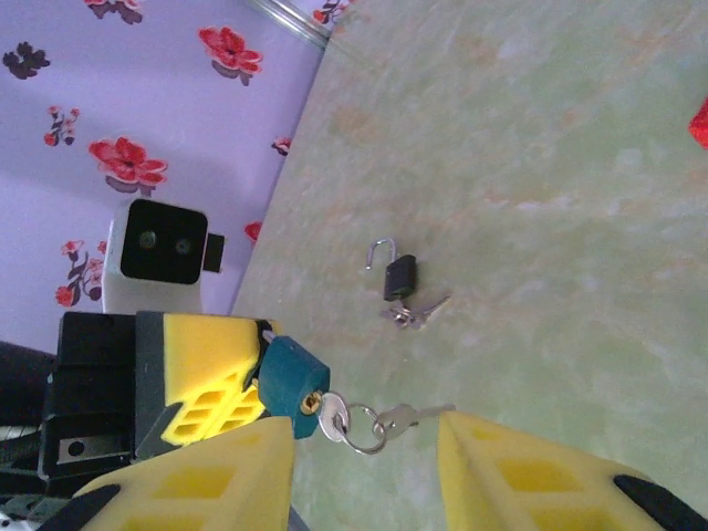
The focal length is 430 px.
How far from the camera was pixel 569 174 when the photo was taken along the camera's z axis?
244 millimetres

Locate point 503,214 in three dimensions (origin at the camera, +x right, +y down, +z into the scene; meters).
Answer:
(0.094, -0.034, 0.276)

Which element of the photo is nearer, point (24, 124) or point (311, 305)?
point (311, 305)

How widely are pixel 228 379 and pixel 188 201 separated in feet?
2.169

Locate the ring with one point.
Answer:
(352, 427)

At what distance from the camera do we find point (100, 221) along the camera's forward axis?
2.239 ft

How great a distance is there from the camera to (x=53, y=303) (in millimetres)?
653

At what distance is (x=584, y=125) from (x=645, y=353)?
13.6cm

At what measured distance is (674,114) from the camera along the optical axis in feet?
0.675

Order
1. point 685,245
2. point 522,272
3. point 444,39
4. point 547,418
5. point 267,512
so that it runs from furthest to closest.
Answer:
1. point 444,39
2. point 522,272
3. point 547,418
4. point 685,245
5. point 267,512

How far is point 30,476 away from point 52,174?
54.3 centimetres

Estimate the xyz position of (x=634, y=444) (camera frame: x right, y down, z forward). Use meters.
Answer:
(0.112, 0.072, 0.173)

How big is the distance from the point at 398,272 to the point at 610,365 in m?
0.165

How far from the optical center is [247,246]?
0.803 meters

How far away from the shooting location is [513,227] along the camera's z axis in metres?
0.266

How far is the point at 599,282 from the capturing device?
20.8 cm

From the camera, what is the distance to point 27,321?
63.7 cm

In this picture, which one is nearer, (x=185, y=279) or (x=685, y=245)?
(x=685, y=245)
